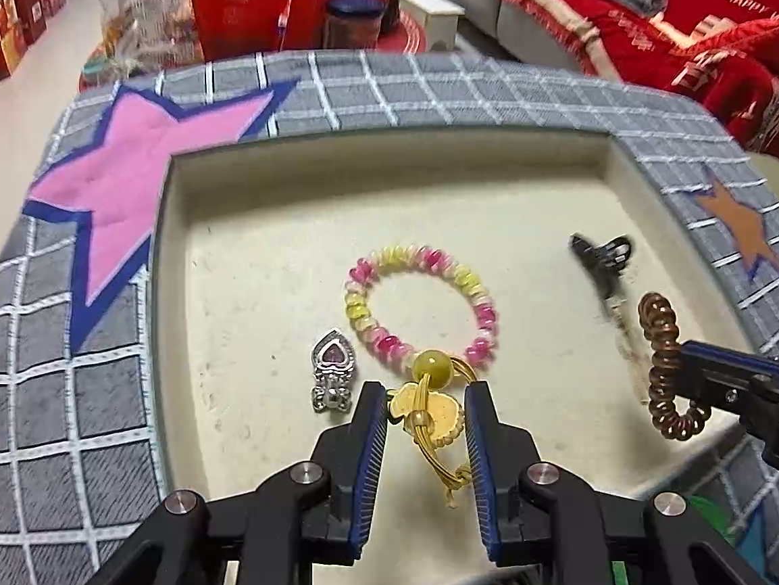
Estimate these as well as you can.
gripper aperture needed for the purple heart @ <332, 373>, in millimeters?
18 millimeters
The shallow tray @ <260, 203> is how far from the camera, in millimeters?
Around 209 millimeters.
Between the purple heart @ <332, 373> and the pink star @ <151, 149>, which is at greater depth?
The more distant is the pink star.
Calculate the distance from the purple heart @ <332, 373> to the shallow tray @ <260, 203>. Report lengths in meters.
approx 0.105 meters
